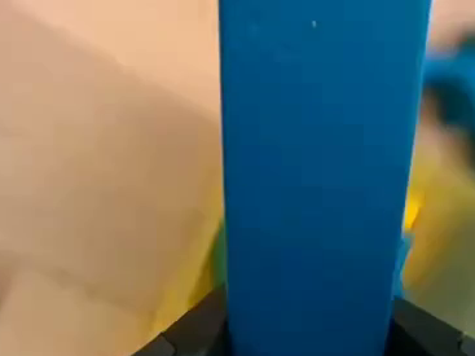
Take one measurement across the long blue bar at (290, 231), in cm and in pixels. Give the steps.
Real size ≈ 2.9 cm
Edges: (227, 231), (400, 231)
Apparent size = 400 − 227 = 173 px
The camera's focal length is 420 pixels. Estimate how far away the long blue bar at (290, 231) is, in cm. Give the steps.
Depth = focal length × real size ÷ apparent size = 420 × 2.9 ÷ 173 = 7.0 cm
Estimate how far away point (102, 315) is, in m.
0.198
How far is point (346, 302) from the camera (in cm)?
7.5
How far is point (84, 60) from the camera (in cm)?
17.2
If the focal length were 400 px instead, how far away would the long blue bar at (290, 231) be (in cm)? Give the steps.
Depth = focal length × real size ÷ apparent size = 400 × 2.9 ÷ 173 = 6.7 cm
